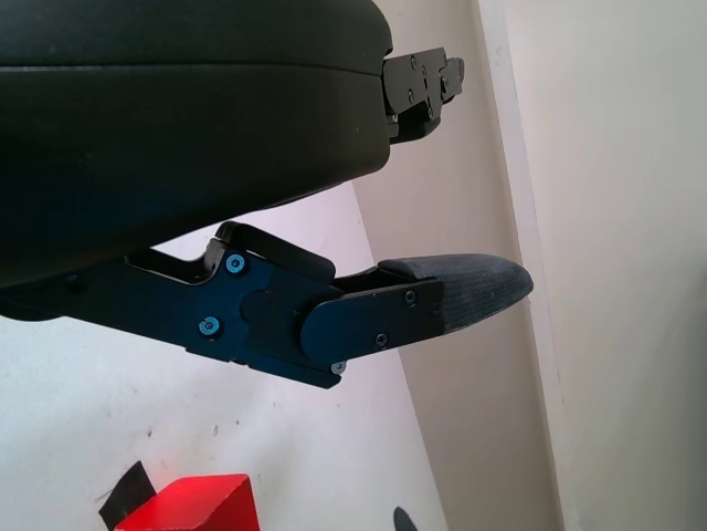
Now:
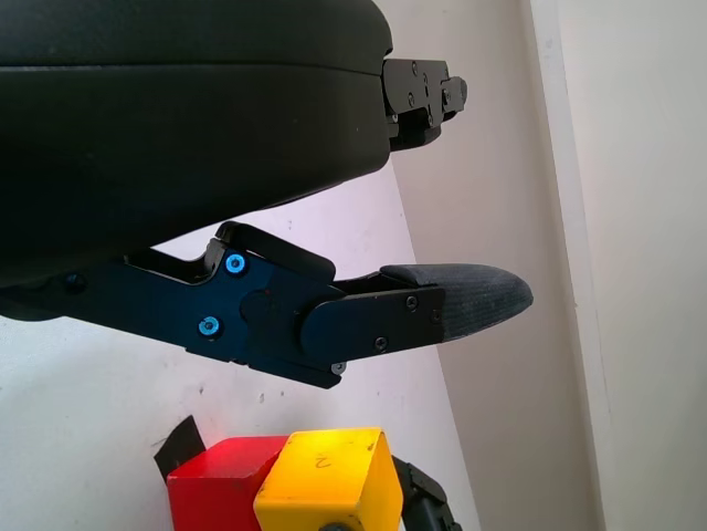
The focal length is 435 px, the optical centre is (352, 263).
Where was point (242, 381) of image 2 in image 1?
[194, 416]
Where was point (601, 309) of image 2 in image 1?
[554, 307]
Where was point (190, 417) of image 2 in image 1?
[138, 463]
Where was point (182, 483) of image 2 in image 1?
out of view
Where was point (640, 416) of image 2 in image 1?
[592, 406]
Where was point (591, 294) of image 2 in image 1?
[545, 294]
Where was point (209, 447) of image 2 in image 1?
[160, 490]
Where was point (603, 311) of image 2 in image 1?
[556, 309]
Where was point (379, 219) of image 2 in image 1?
[336, 229]
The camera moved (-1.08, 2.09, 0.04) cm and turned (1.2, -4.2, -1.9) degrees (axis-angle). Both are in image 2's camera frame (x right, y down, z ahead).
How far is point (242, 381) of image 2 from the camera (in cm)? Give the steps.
Same point in image 1: (194, 416)
Lens distortion: small
With the camera's turn undone = (194, 416) rotated by (-1.2, 4.2, 1.9) degrees = (223, 418)
Disparity in y = 418 - 381 = 37 px
Pixels from centre = 418 - 263 = 155 px
Depth = (focal length · move down - pixels from centre · move ahead) / disparity = (435 · 2.09 - 155 · 0.04) / 37 = (909.15 - 6.2) / 37 = 902.95 / 37 = 24.4 cm
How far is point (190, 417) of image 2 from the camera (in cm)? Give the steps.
Same point in image 1: (138, 463)
Lens distortion: small
With the camera's turn undone = (138, 463) rotated by (-1.2, 4.2, 1.9) degrees = (168, 461)
Disparity in y = 461 - 417 = 44 px
Pixels from centre = 461 - 263 = 198 px
Depth = (focal length · move down - pixels from centre · move ahead) / disparity = (435 · 2.09 - 198 · 0.04) / 44 = (909.15 - 7.92) / 44 = 901.23 / 44 = 20.5 cm
